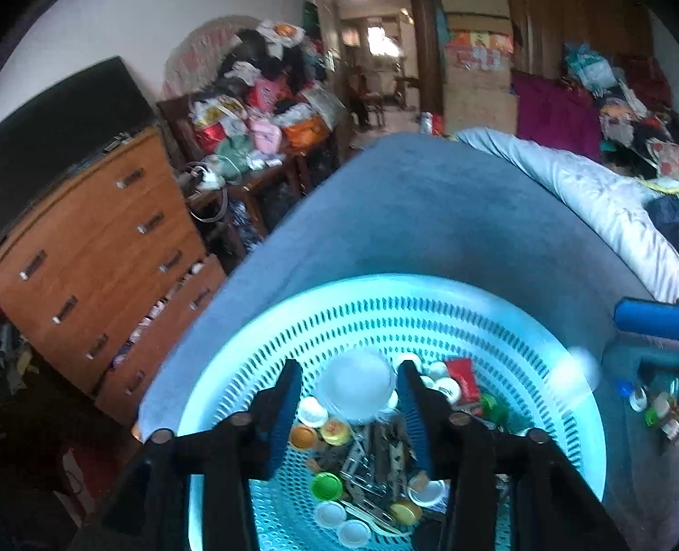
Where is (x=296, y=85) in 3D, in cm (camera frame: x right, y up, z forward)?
(-31.3, 134.8, 160.5)

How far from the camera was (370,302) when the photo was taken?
0.307 m

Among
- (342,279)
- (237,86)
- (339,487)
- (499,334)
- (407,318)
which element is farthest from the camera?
(237,86)

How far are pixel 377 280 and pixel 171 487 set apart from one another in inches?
10.82

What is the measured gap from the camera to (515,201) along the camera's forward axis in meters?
0.666

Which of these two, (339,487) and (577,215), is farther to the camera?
(577,215)

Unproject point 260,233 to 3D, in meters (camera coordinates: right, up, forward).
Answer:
(-0.427, 0.229, 1.439)

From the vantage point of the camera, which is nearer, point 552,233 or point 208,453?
point 208,453

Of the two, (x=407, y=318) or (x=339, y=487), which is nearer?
(x=339, y=487)

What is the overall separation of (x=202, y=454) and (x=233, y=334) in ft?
1.333

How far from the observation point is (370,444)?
0.785 feet

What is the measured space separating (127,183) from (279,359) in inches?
35.94

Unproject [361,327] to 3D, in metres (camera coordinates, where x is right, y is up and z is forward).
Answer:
(0.025, -0.060, 0.314)

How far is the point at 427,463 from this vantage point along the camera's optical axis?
0.063 metres

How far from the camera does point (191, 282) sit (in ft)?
3.723

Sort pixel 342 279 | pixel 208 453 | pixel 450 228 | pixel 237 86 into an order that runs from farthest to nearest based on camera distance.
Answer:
1. pixel 237 86
2. pixel 450 228
3. pixel 342 279
4. pixel 208 453

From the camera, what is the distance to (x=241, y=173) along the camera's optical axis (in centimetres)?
133.8

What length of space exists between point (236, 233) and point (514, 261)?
132.2cm

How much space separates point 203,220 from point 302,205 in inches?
29.07

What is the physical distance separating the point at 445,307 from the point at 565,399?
17.1 centimetres

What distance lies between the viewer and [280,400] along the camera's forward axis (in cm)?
9.2

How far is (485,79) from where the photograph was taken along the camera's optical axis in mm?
1185

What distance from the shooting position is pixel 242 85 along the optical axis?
1.267 metres
